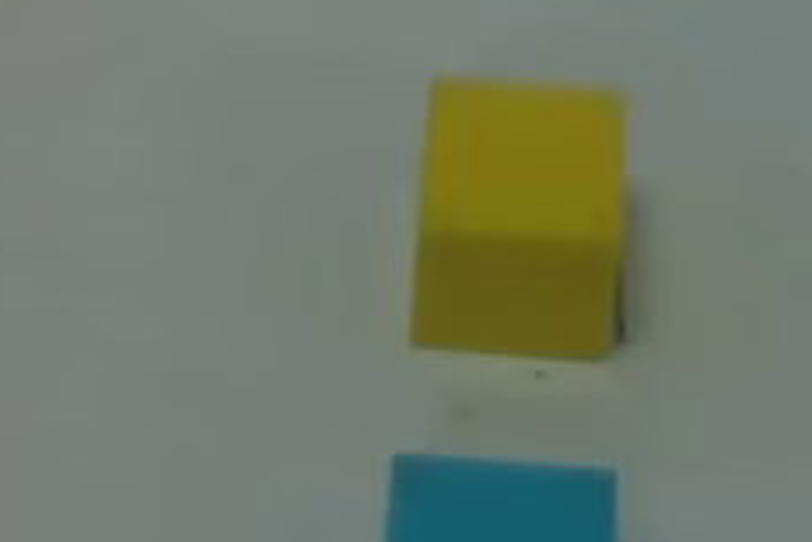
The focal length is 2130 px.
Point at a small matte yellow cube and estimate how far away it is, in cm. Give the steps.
Pixel: (523, 232)
Edge pixels: (513, 350), (535, 86)
Size in the image = sqrt((535 - 513)^2 + (350 - 86)^2) = 265 px
Physical size: about 5.3 cm
Distance = focal length * physical size / size in the image = 2130 * 5.3 / 265 = 42.6 cm
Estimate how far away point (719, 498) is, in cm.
41.7
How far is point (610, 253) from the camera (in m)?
0.405
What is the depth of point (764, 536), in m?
0.412
